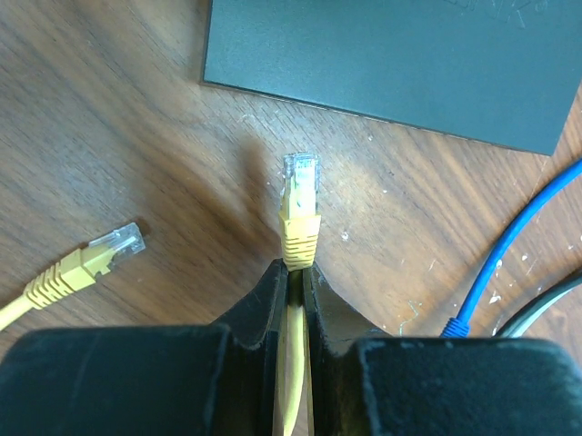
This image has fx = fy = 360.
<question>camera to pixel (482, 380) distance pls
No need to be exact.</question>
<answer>3 centimetres</answer>
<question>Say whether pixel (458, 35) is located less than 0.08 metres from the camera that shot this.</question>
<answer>No</answer>
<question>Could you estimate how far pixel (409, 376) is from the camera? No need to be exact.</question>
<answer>3 centimetres</answer>
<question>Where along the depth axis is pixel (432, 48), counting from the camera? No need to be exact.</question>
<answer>13 centimetres</answer>
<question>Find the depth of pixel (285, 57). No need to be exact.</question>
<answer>12 centimetres</answer>
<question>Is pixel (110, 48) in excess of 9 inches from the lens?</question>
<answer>No</answer>
